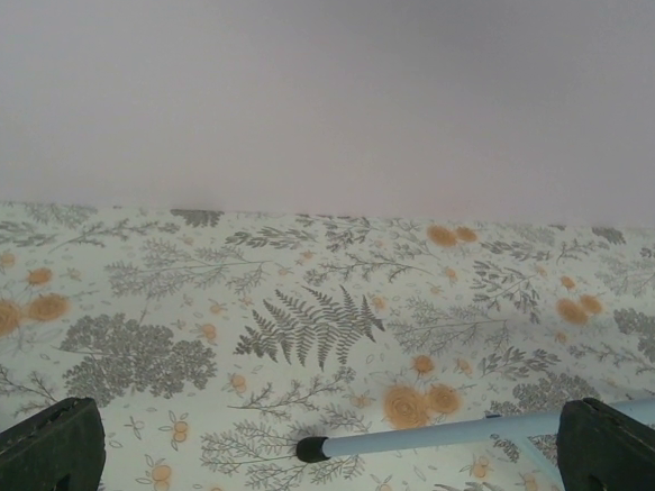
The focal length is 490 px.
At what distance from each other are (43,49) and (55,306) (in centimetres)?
22.0

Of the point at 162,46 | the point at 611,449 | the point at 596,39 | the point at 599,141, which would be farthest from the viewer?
the point at 599,141

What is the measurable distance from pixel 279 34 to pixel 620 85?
0.403m

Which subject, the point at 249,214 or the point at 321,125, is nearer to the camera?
the point at 321,125

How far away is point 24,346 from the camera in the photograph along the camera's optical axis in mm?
393

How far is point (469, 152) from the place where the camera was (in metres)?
0.587

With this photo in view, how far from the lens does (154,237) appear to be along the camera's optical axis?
1.687 feet

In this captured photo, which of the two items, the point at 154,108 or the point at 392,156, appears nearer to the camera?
the point at 154,108

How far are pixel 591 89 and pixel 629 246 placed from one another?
294 mm

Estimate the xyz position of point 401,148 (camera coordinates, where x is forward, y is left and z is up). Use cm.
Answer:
(56.2, -8.5, 11.1)

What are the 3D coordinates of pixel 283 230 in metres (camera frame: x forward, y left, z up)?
(0.571, 0.052, 0.017)

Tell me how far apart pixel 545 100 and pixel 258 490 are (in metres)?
0.500

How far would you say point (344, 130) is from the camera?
0.528 metres

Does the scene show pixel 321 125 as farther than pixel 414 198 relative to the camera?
No

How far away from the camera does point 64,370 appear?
1.273ft

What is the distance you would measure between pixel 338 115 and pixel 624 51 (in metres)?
0.321

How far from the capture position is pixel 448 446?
1.385 ft

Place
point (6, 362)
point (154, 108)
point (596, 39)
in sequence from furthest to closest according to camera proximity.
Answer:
point (596, 39), point (154, 108), point (6, 362)

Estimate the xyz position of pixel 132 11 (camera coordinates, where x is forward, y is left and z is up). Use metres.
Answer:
(0.400, 0.162, 0.194)

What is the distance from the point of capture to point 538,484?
41.8cm

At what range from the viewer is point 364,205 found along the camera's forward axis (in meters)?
0.614

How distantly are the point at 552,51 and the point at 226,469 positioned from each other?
0.509 meters

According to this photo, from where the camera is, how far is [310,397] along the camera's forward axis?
42.6cm
